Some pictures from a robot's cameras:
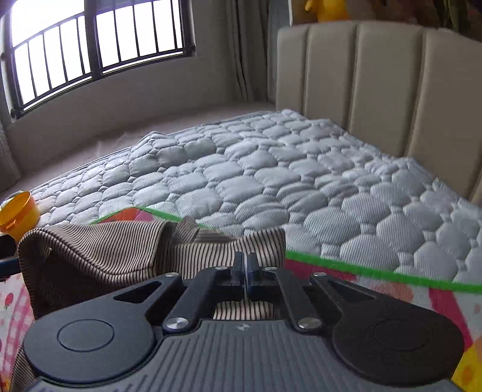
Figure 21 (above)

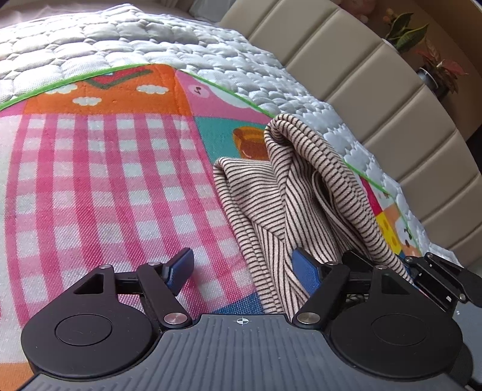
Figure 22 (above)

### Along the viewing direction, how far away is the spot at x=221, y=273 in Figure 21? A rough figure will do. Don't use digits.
ninety-five millimetres

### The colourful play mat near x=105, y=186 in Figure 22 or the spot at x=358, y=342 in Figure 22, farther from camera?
the colourful play mat near x=105, y=186 in Figure 22

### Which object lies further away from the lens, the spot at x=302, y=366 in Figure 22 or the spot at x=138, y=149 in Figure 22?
the spot at x=138, y=149 in Figure 22

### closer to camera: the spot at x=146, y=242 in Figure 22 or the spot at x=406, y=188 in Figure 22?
the spot at x=146, y=242 in Figure 22

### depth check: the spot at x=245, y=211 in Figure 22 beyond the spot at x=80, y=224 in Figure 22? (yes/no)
yes

